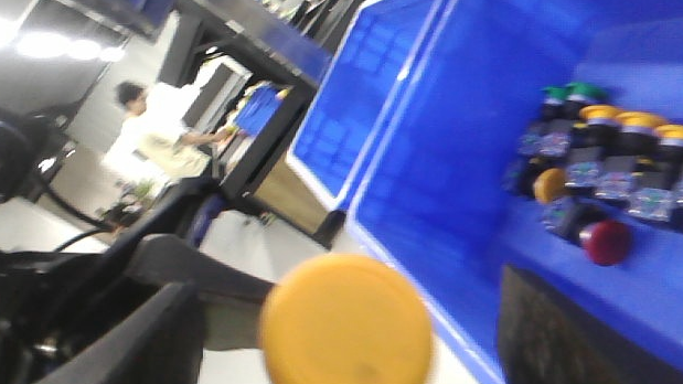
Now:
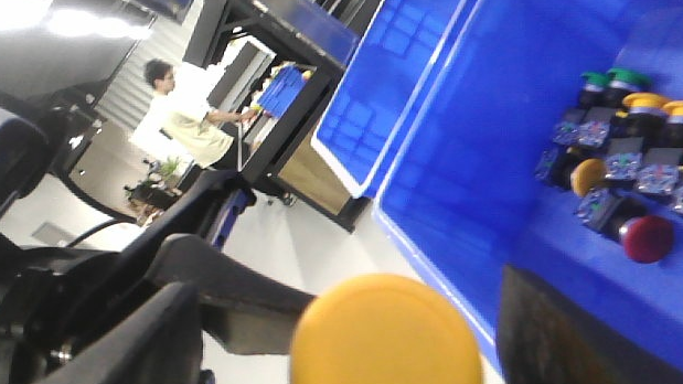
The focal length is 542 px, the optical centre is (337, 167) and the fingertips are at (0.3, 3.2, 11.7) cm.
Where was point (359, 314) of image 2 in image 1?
[323, 286]
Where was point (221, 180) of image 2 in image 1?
[197, 185]
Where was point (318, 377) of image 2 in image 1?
[287, 344]
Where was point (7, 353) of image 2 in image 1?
out of view
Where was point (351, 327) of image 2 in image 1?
[316, 298]
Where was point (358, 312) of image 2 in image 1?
[322, 285]
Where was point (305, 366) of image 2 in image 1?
[275, 334]
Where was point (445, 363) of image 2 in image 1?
[400, 330]
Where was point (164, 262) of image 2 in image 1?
[144, 259]
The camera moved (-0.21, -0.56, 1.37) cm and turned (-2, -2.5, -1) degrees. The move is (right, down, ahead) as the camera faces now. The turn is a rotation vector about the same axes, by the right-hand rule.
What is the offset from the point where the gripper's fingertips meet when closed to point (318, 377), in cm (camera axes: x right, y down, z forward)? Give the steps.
In image 1: (287, 344)
Lens distortion: small
With the camera's turn undone = (287, 344) rotated by (2, 2.5, 1) degrees = (308, 322)
Shift in y = 322 - 377 = -55 px
Pixels from centre = 322 - 167 = 155 px
Depth = (focal length * move down - pixels from centre * move ahead) / shift = (542 * (-0.56) - 155 * 1.37) / (-55) = (-303.52 - 212.35) / (-55) = -515.87 / (-55) = 9.4 cm
Right of the camera = (x - centre x) * depth / focal length = (318 - 337) * 9.4 / 542 = -0.3 cm
Down from the camera = (y - centre y) * depth / focal length = (377 - 167) * 9.4 / 542 = 3.6 cm
Offset = (right, down, depth) - fingertips = (-0.3, 3.6, 9.4) - (0.3, 3.2, 11.7) = (-0.6, 0.4, -2.3) cm
Would closing now pinch that exact spot? yes
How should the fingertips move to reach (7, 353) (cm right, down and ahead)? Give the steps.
In image 1: out of view, so can't triangulate
Depth by eye ~ 15.5 cm
Right of the camera = (x - centre x) * depth / focal length = (7 - 337) * 15.5 / 542 = -9.4 cm
Down from the camera = (y - centre y) * depth / focal length = (353 - 167) * 15.5 / 542 = 5.3 cm
Offset = (right, down, depth) - fingertips = (-9.4, 5.3, 15.5) - (0.3, 3.2, 11.7) = (-9.7, 2.1, 3.8) cm
Would closing now pinch that exact spot? no
